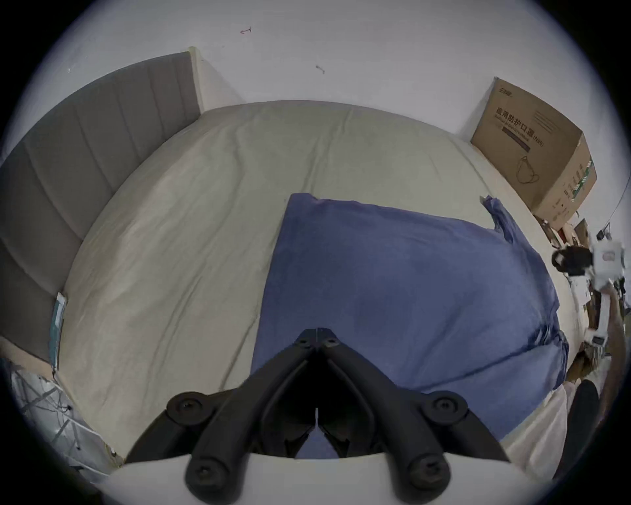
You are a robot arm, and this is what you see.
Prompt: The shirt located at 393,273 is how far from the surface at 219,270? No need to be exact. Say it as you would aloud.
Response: Twenty-one centimetres.

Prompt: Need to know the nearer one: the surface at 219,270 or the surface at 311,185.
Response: The surface at 219,270.

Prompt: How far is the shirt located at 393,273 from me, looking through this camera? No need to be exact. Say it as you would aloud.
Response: Twenty-one centimetres.

